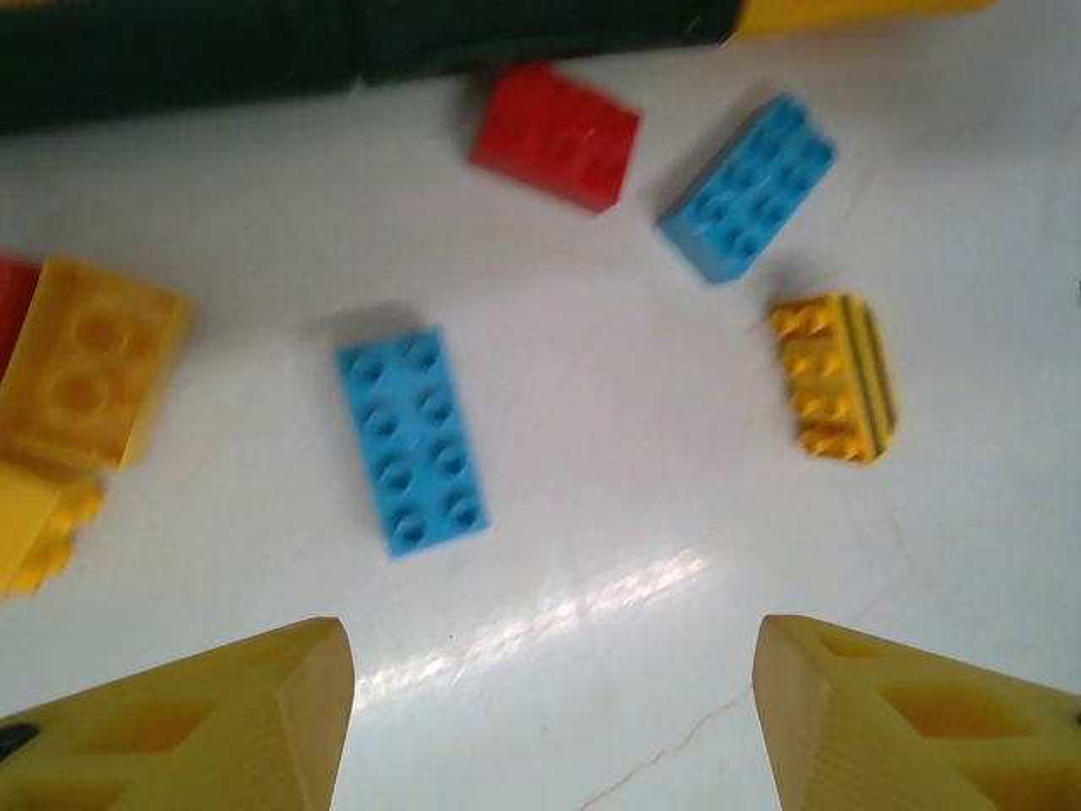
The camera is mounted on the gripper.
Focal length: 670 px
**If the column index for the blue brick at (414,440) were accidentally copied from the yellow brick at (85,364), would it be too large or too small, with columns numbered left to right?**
too small

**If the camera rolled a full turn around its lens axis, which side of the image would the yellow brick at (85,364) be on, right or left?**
left

